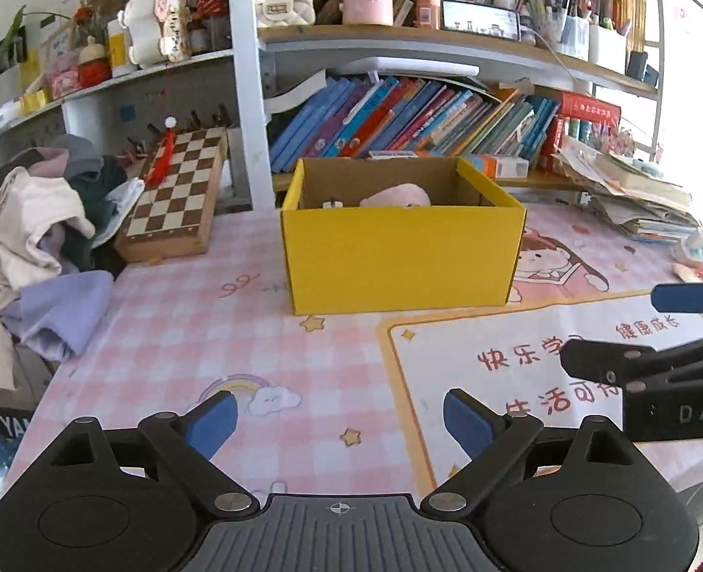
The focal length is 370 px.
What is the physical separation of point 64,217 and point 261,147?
13.87 inches

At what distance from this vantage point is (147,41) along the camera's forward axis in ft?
1.367

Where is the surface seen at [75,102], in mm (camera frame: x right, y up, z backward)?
(-592, 411, -548)

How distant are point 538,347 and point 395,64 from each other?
0.466 metres

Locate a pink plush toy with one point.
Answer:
(397, 196)

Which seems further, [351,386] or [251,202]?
[251,202]

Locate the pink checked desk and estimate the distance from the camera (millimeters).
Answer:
(183, 340), 356 millimeters

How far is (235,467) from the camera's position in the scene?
0.773 ft

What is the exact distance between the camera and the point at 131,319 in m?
0.387

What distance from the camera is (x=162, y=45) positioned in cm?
42.1

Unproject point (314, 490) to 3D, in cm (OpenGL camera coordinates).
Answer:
(-2.5, -14.0, -22.3)

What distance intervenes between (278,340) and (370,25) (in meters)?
0.533

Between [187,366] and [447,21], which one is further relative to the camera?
[447,21]

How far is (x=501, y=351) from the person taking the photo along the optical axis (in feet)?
1.098

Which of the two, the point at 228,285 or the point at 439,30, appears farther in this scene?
the point at 439,30

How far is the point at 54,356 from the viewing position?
31.3 centimetres

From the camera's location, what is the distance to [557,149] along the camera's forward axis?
0.689m

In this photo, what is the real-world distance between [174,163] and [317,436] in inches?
20.94

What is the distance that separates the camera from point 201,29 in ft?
1.751
